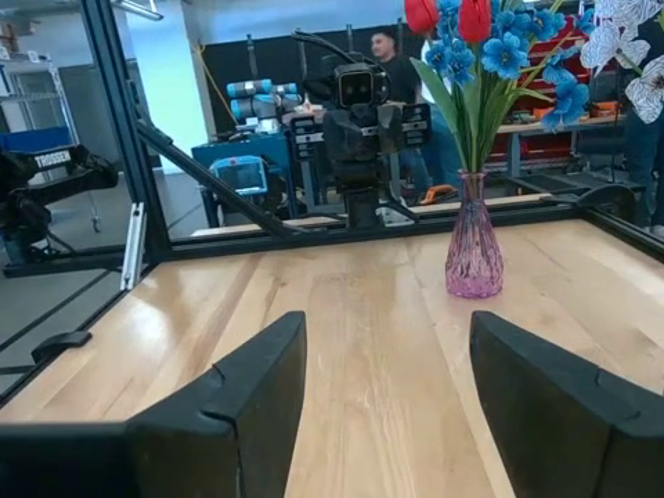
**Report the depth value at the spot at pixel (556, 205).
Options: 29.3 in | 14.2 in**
29.3 in

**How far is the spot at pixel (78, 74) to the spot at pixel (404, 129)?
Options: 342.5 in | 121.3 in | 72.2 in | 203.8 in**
203.8 in

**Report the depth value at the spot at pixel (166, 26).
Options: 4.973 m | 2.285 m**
4.973 m

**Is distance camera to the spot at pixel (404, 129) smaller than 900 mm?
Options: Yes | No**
Yes

